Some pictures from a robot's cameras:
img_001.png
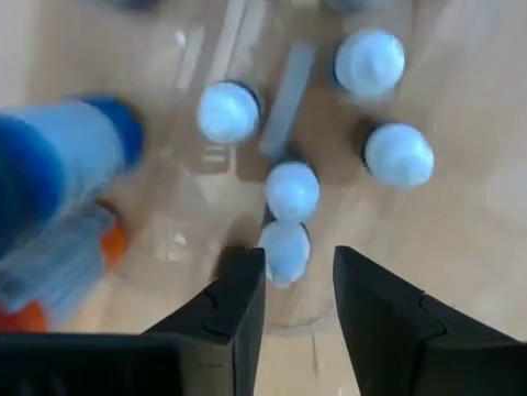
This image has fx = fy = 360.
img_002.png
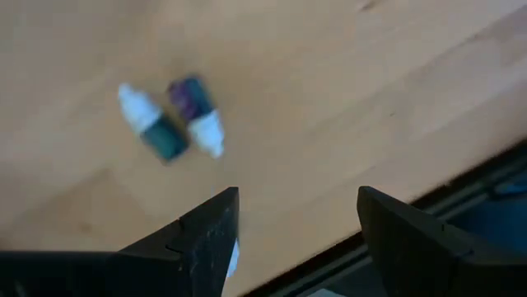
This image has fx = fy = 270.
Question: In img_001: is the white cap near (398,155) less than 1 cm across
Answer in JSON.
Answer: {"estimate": false}

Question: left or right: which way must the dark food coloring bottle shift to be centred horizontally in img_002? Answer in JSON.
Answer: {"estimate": "right"}

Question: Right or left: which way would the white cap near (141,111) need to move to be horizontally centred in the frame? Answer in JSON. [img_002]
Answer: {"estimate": "right"}

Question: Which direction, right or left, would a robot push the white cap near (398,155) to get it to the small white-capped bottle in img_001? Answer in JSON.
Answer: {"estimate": "left"}

